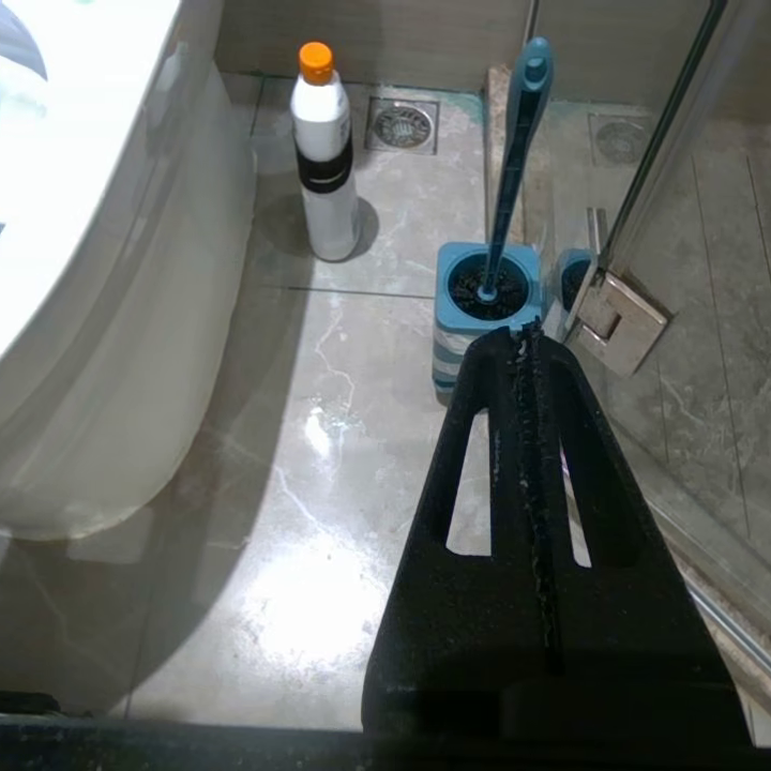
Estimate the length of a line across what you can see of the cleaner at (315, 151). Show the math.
Real size ≈ 5.7 cm
Opposite edges: (296, 154), (352, 148)
Size in the image = √((352 - 296)² + (154 - 148)²) = 56 px
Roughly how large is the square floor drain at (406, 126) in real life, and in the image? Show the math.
Real size ≈ 9.5 cm
Opposite edges: (367, 124), (436, 128)
Size in the image = √((436 - 367)² + (128 - 124)²) = 69 px
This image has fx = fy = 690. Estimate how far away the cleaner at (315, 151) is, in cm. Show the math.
Depth = focal length × real size / size in the image = 690 × 5.7 / 56 = 70.2 cm
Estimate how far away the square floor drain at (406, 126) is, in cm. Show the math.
Depth = focal length × real size / size in the image = 690 × 9.5 / 69 = 95.0 cm
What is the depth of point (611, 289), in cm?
46.4
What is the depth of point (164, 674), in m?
0.644
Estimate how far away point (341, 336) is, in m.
0.798
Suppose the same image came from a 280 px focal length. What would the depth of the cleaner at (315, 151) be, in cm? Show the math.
Depth = focal length × real size / size in the image = 280 × 5.7 / 56 = 28.5 cm
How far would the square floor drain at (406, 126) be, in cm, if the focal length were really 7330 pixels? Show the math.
Depth = focal length × real size / size in the image = 7330 × 9.5 / 69 = 1009.2 cm
